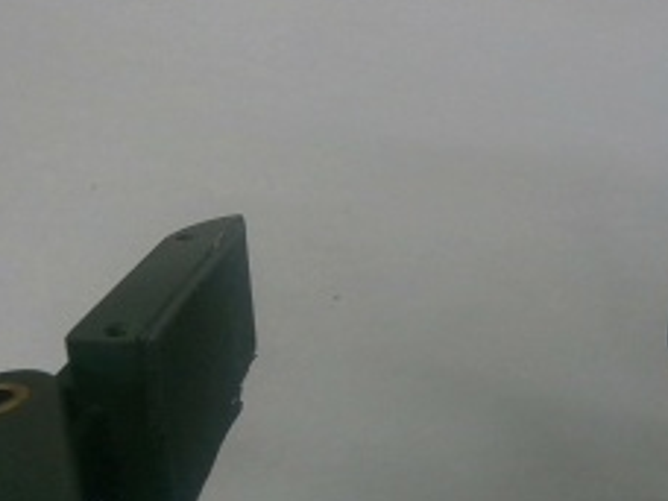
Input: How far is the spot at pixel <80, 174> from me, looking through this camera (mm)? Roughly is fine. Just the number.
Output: 187
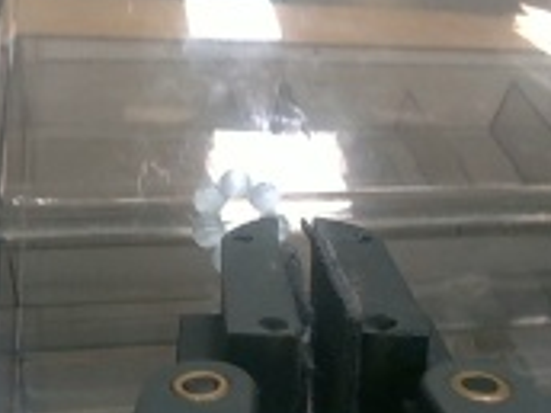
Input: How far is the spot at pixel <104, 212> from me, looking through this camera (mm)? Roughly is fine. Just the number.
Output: 130
